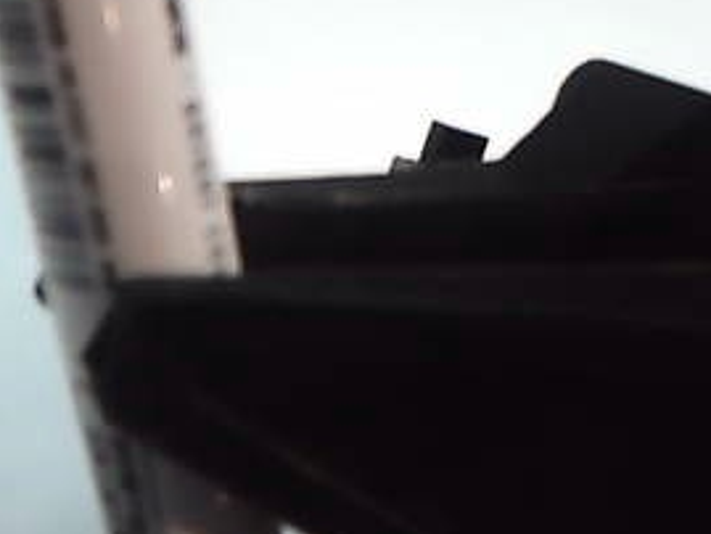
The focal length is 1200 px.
The spot at pixel (691, 72) is how far from the spot at pixel (630, 506) (cm)? 46.0cm
Give me the range from the camera to the spot at pixel (667, 453). Answer in cm. 10.2cm
the depth at the spot at pixel (326, 154) (cm)? 32.0cm
